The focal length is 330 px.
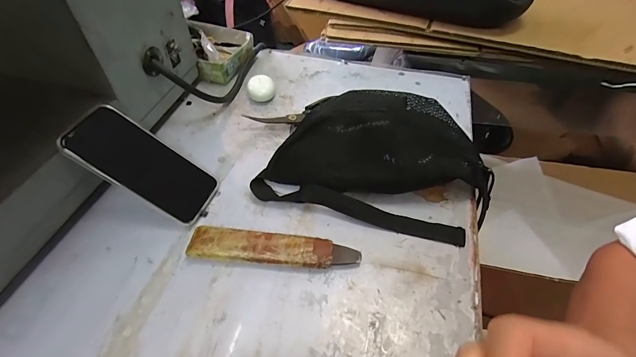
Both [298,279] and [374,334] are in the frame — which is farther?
[298,279]

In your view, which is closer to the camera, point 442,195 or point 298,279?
point 298,279

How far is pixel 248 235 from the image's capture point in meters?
0.376

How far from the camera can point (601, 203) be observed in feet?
2.838

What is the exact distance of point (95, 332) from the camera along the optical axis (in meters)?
0.326

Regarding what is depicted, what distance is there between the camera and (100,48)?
380 mm

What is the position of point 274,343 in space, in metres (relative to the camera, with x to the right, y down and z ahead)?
(-0.042, 0.158, 0.319)

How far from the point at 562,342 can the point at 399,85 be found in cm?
49.5

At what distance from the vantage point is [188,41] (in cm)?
53.9

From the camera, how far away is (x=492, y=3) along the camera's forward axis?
58.2 cm

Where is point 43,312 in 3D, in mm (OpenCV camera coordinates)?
(-275, 134, 334)

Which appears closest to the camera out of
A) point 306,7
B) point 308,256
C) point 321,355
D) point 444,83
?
point 321,355

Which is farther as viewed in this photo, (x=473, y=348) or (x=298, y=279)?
(x=298, y=279)

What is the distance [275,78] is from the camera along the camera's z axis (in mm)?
608

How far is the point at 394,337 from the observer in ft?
1.056

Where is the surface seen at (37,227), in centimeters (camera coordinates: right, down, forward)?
(-29.9, 5.2, 35.5)

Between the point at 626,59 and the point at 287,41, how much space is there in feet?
6.431

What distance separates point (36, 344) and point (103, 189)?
0.559 feet

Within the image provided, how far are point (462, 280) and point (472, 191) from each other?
125 millimetres

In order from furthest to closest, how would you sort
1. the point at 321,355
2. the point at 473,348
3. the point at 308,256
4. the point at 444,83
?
1. the point at 444,83
2. the point at 308,256
3. the point at 321,355
4. the point at 473,348

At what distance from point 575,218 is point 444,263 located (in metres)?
0.767

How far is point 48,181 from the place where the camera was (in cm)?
35.5

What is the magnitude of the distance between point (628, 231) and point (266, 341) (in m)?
0.407
